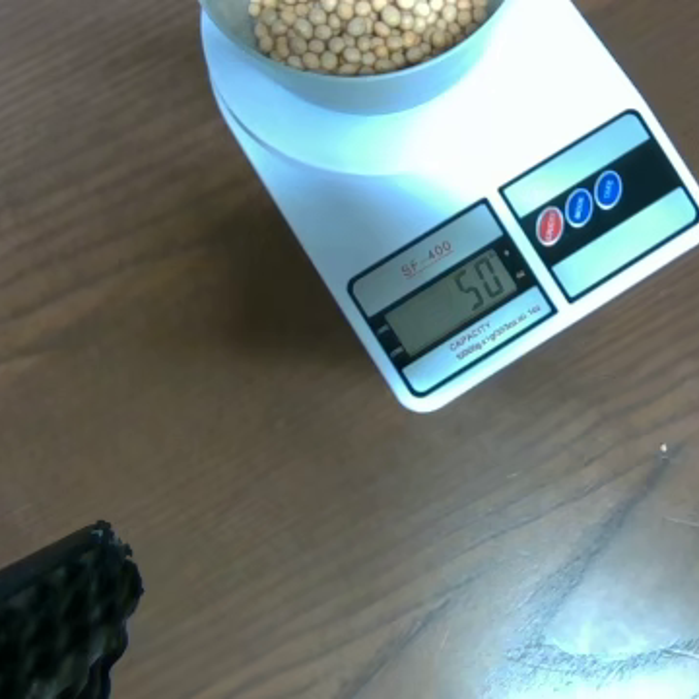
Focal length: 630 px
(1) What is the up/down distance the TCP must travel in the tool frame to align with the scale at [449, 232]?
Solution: 0.3cm up.
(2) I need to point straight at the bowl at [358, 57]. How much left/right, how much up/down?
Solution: 2.8cm to the left; 6.7cm up.
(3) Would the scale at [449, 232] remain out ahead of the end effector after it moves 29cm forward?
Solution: No.
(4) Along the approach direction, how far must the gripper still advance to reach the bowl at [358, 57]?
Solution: 18.6cm.
